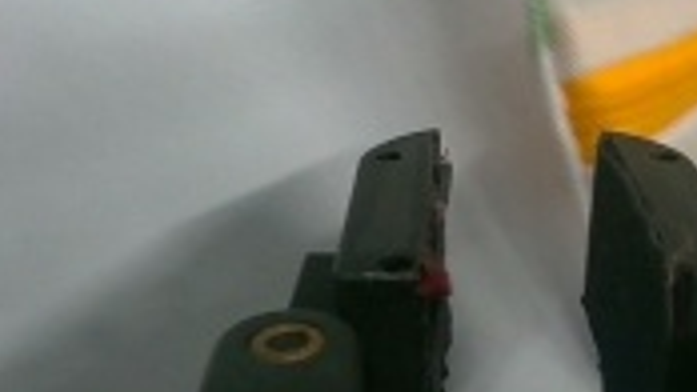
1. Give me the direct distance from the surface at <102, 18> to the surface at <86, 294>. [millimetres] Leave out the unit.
41
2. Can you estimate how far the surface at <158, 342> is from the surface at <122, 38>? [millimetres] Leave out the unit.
48
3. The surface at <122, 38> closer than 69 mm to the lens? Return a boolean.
false
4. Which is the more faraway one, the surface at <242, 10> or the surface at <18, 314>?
surface at <242, 10>
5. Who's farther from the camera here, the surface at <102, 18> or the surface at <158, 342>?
surface at <102, 18>
